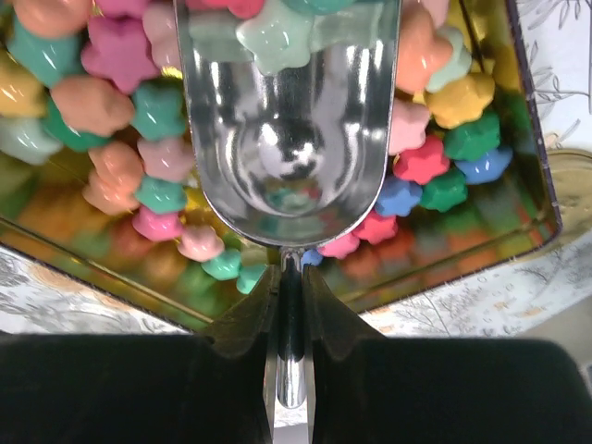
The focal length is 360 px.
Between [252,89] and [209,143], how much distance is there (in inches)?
0.77

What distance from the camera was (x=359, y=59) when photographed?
0.094 meters

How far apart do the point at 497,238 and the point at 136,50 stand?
152 mm

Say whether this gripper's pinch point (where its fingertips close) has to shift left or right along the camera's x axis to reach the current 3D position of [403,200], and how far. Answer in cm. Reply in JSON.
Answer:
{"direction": "right", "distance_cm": 5.1}

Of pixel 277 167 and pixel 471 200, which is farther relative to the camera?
pixel 471 200

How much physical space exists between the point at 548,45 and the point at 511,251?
0.265 feet

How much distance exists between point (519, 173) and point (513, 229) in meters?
0.024

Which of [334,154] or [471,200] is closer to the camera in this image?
[334,154]

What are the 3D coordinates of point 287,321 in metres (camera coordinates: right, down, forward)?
(-0.003, 0.029, 0.111)

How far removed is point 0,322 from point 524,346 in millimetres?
358

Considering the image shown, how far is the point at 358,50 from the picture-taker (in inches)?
3.67

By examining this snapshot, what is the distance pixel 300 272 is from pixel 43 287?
0.217 metres

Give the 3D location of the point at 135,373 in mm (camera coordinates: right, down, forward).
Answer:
(-14, 13, 32)

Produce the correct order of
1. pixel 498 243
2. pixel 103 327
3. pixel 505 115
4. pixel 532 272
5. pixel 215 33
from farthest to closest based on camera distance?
pixel 103 327, pixel 532 272, pixel 498 243, pixel 505 115, pixel 215 33

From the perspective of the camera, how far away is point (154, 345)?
34mm

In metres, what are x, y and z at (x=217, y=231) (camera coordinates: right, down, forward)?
(-0.040, 0.003, 0.184)

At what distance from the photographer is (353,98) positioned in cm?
10.0

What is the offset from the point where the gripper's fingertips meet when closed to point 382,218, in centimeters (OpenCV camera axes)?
(4.4, -2.3, 3.0)

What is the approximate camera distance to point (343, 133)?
0.105 meters

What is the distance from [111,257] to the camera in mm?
146

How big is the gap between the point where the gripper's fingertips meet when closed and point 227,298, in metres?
0.060

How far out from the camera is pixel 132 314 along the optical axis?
0.920ft

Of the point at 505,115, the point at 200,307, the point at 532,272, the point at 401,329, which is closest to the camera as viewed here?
the point at 505,115

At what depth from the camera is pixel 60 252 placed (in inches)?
5.04

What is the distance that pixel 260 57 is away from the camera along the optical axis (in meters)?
0.094

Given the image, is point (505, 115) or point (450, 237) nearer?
point (505, 115)

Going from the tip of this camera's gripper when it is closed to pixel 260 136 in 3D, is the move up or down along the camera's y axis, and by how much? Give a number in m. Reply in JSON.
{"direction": "up", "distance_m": 0.045}
